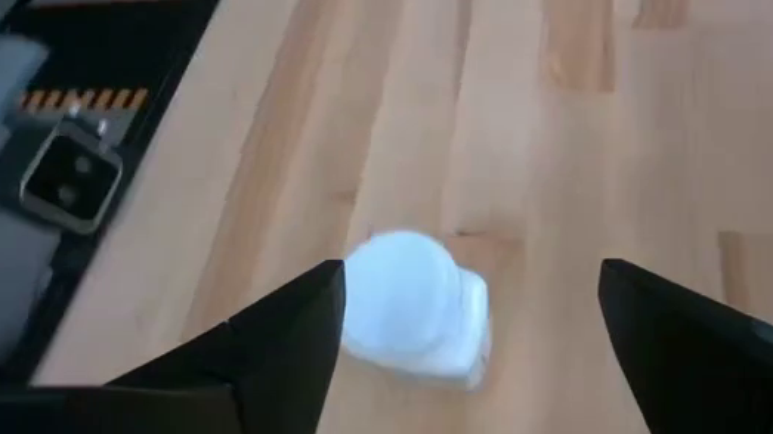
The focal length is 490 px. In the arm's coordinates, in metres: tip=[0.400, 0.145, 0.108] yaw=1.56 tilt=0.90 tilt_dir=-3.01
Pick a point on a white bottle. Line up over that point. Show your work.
White bottle: pixel (417, 331)
Going straight down, the gripper lands at: (509, 382)
Gap right in the image ~ -0.022 m
Gap up in the image ~ 0.001 m
Image right, in the arm's axes = (cos(yaw), sin(yaw)) = (cos(1.56), sin(1.56)) = (0.011, 1.000)
Image up, in the arm's axes = (-sin(yaw), cos(yaw)) = (-1.000, 0.011)
Move = gap right * image right + gap up * image up = -0.022 * (0.011, 1.000) + 0.001 * (-1.000, 0.011) = (-0.001, -0.022) m
Target = tip + move = (0.400, 0.145) + (-0.001, -0.022) = (0.399, 0.123) m
Length of the move = sqrt((-0.001)**2 + (-0.022)**2) = 0.022 m
Lined up already (within 0.02 m)? 0.022 >= 0.02, so no
